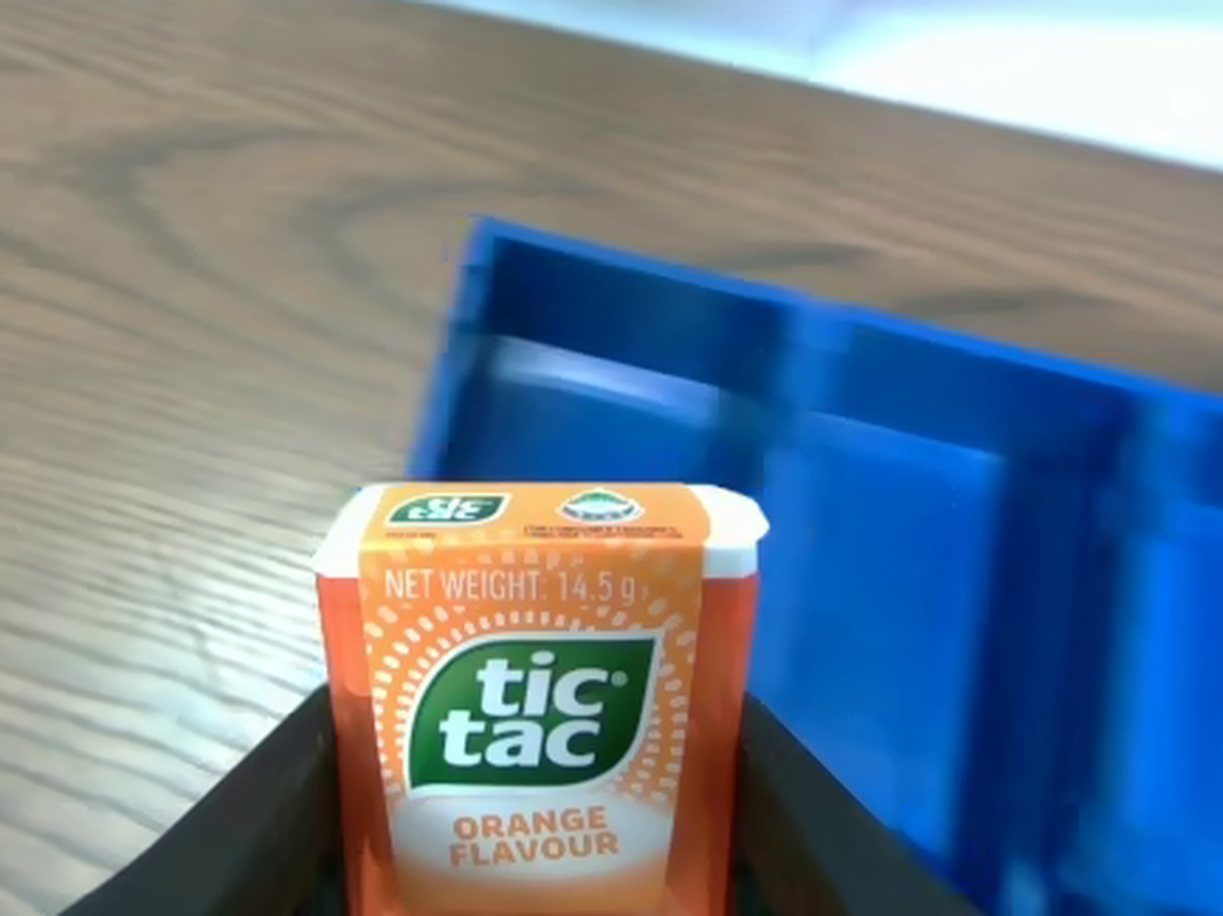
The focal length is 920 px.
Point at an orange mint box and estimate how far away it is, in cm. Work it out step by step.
Location: (534, 604)
Edges: (333, 698), (742, 698)
Size in pixels = 742 − 333 = 409 px
True size ≈ 3.4 cm
Distance = focal length × true size ÷ size in pixels = 920 × 3.4 ÷ 409 = 7.6 cm
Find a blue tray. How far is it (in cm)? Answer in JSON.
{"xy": [1097, 652], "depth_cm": 24.5}
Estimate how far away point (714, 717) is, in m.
0.075
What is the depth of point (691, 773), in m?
0.076
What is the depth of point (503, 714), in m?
0.074
